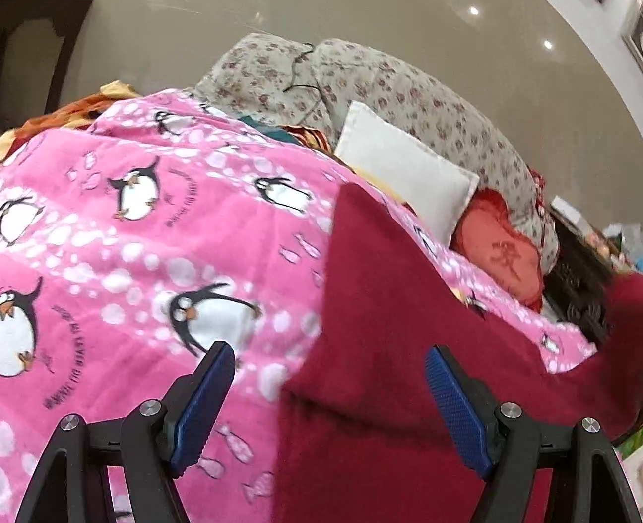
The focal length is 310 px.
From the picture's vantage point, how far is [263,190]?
238mm

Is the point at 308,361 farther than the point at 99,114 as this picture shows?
No

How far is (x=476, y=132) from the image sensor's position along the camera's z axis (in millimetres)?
789

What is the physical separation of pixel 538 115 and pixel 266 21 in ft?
3.818

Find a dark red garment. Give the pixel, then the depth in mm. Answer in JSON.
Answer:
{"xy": [383, 326], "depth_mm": 184}

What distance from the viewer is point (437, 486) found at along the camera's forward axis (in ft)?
0.472

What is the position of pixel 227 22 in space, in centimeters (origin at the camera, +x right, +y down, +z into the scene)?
(-34.7, -87.8, 82.6)

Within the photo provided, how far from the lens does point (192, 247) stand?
0.172 m

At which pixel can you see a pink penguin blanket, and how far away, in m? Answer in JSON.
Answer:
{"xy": [100, 256], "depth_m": 0.150}

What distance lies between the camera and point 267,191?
0.240 metres

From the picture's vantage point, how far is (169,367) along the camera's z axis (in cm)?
13.4

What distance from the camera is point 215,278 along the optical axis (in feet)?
0.560

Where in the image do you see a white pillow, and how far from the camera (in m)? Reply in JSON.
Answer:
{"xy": [403, 182], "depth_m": 0.687}

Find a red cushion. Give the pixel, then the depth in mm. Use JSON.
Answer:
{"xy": [502, 251], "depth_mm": 777}

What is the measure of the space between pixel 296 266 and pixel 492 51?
1276 mm

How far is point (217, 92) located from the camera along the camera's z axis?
0.713 meters

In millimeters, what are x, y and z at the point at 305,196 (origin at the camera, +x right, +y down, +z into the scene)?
(-14, -57, 263)

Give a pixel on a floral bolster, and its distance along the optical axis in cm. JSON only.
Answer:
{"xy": [383, 92], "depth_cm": 73.7}

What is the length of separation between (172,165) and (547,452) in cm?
25.6

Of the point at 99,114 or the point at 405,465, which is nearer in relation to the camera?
the point at 405,465

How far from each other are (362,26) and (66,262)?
3.680 ft

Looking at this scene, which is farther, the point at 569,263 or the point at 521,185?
the point at 569,263
